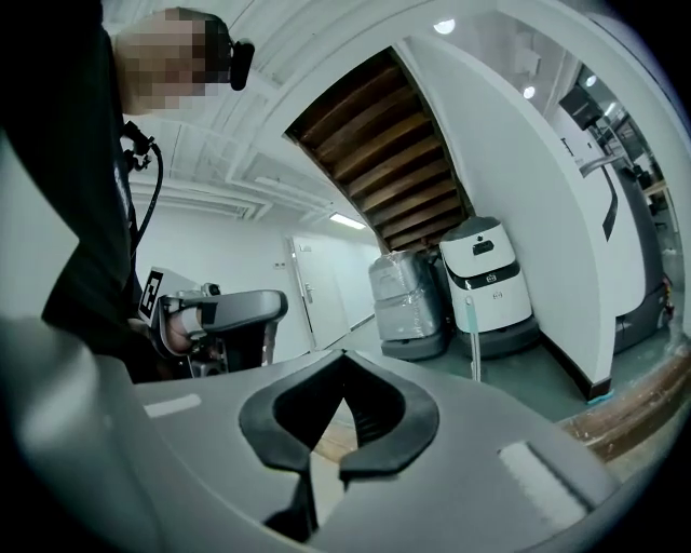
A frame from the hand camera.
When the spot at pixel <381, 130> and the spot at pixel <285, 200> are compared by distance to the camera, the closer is the spot at pixel <381, 130>.
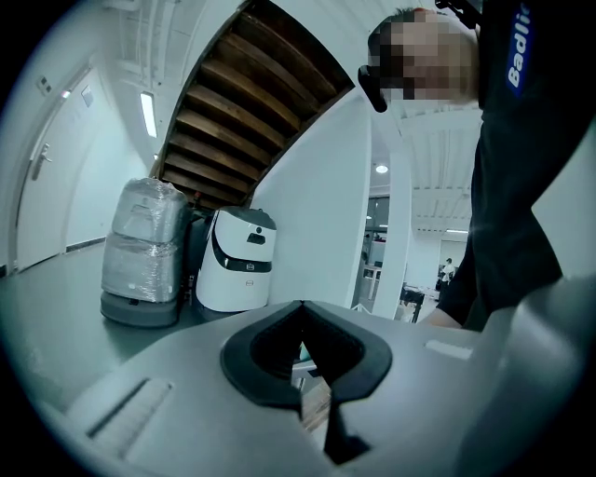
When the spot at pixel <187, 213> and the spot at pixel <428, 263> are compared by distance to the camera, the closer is the spot at pixel <187, 213>.
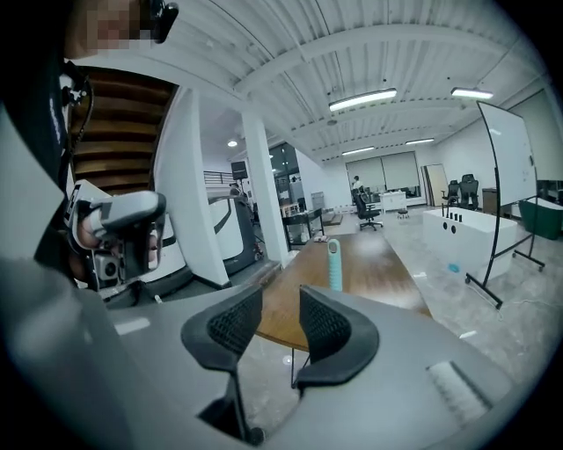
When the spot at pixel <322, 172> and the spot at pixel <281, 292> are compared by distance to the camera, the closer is the spot at pixel <281, 292>.
